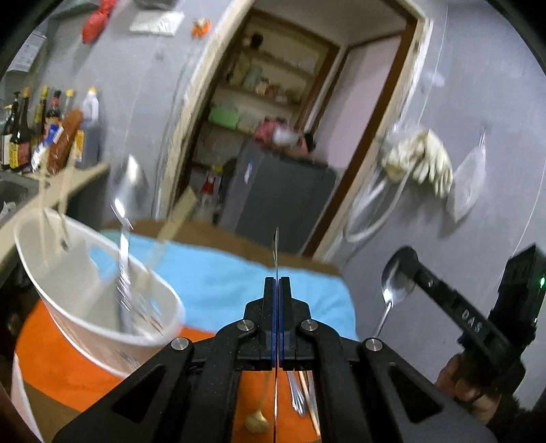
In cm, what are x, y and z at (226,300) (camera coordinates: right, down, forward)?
(-7.1, 10.6, 29.6)

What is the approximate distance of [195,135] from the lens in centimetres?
156.5

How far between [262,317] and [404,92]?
0.976 metres

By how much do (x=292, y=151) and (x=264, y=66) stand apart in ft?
3.553

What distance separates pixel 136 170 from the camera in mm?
148

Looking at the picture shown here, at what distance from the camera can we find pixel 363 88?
109.0cm

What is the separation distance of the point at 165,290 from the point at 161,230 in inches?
10.12

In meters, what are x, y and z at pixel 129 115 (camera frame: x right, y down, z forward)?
(-0.455, -0.361, 0.466)

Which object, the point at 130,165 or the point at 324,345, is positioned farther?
the point at 130,165

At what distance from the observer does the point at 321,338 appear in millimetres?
70

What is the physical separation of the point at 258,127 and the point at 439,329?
5.853ft

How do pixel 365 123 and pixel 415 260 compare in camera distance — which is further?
pixel 365 123

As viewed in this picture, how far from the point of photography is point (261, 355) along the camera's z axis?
0.067 meters

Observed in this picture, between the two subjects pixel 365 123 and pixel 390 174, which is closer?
pixel 390 174

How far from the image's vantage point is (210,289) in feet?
0.964

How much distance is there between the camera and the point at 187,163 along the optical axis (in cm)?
171.2

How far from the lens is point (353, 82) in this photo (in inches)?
47.54
